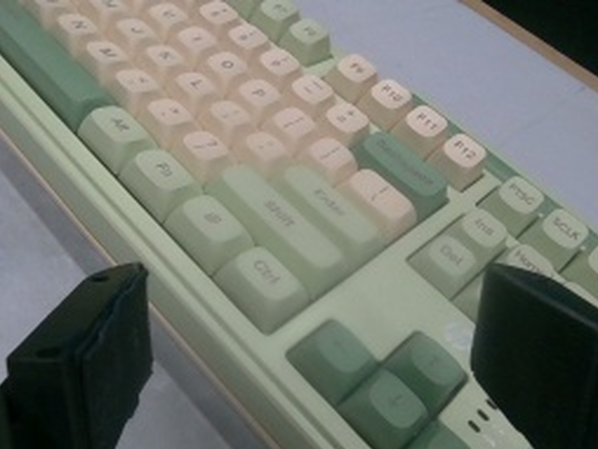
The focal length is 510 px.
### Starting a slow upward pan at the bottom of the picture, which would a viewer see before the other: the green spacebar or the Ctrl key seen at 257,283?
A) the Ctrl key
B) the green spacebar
A)

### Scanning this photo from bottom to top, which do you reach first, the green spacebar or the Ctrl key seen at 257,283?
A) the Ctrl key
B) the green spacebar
A)

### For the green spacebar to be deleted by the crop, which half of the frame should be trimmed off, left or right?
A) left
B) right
A)

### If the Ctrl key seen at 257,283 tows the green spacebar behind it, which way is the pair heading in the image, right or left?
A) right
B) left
A)

